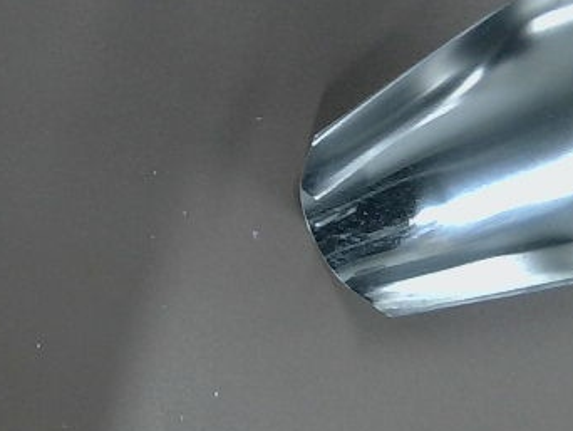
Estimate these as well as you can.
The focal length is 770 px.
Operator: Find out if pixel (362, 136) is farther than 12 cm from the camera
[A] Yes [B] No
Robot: A
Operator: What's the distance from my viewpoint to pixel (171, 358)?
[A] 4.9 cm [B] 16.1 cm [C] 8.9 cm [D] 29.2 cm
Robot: D
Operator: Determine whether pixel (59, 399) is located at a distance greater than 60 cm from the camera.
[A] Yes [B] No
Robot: B
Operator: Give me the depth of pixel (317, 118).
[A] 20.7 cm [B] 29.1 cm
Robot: B
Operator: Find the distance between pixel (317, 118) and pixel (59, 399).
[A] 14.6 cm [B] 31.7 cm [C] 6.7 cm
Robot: A
